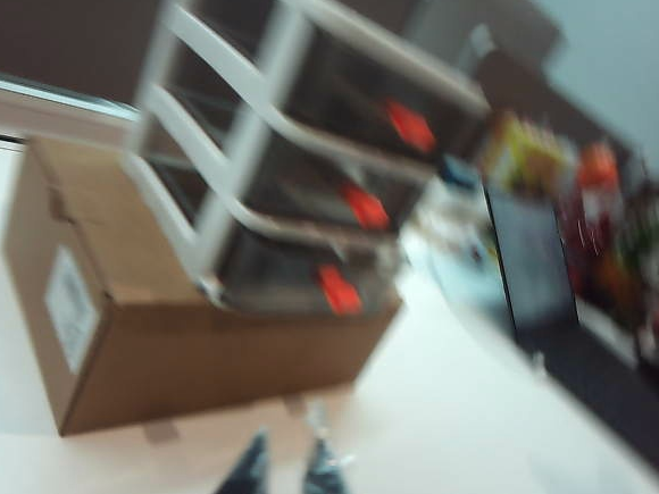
### Estimate the true distance between the spot at pixel (300,366) and the spot at pixel (216,164). Answer in inches. Digits only.
6.7

### Looking at this photo, what's the depth of the spot at pixel (300,366), in inches? Digits only.
15.0

### distance from camera to the spot at pixel (514,436), in inches? Digits only.
19.8

### Along the viewing direction, how far away is the spot at pixel (281,119), in inches? Digits only.
9.9

### From this vantage point, how far off is the spot at pixel (335,281), in inches? Digits only.
12.2

### Say the depth of the spot at pixel (216,164). Answer in inches. Digits only.
11.2

